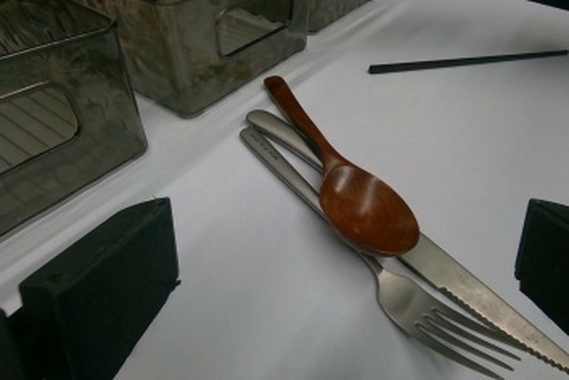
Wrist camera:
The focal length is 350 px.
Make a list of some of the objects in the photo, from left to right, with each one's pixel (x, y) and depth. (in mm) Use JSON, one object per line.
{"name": "brown wooden spoon", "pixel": [362, 210], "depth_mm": 175}
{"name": "silver metal fork", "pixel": [413, 309], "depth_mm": 161}
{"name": "black chopstick", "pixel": [492, 58], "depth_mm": 346}

